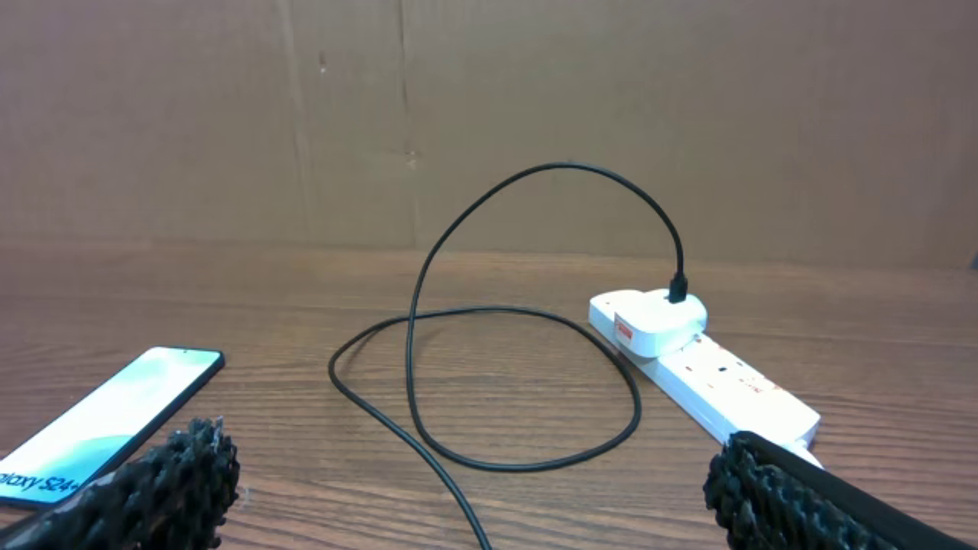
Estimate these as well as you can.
In an upside-down mirrored copy of this picture, flipped only top to bottom, which half holds the phone: right or left?
left
Which direction of camera yaw, left or right, would bring the phone closer to the middle of the image?
left
Would turning the camera to the left make the white power strip drift toward the edge of the frame?
yes
